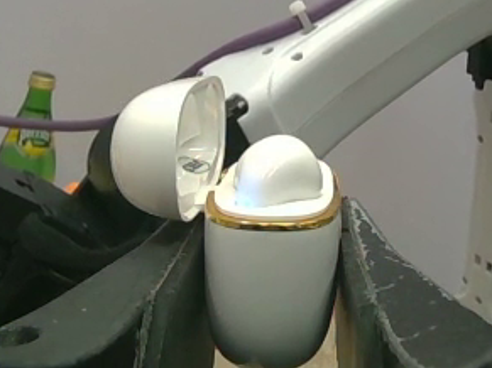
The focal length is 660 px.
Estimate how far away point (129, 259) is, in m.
0.10
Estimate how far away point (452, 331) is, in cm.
7.6
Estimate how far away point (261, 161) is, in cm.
10.9
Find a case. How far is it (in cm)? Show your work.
Pixel: (266, 279)
Edge pixels: (166, 84), (324, 336)
Apparent size = sqrt((324 - 166)^2 + (336 - 84)^2) = 297 px
Real size: about 5.0 cm
Distance = focal length * real size / apparent size = 660 * 5.0 / 297 = 11.1 cm
